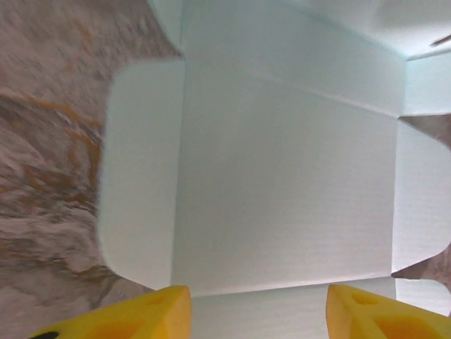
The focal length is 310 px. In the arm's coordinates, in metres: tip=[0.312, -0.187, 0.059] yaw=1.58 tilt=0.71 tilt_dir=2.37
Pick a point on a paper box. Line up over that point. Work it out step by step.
Paper box: pixel (268, 179)
Spot straight below the gripper: (202, 272)
Gap right in the picture ~ 0.032 m
Gap up in the picture ~ 0.042 m
Picture right, in the arm's axes = (cos(yaw), sin(yaw)) = (cos(1.58), sin(1.58)) = (-0.009, 1.000)
Picture up, in the arm's axes = (-sin(yaw), cos(yaw)) = (-1.000, -0.009)
Move = gap right * picture right + gap up * picture up = 0.032 * (-0.009, 1.000) + 0.042 * (-1.000, -0.009) = (-0.042, 0.032) m
New position = tip + move = (0.312, -0.187) + (-0.042, 0.032) = (0.270, -0.155) m
Length of the move = sqrt((-0.042)**2 + 0.032**2) = 0.053 m
Lined up to begin with (within 0.02 m)? 0.053 >= 0.02, so no
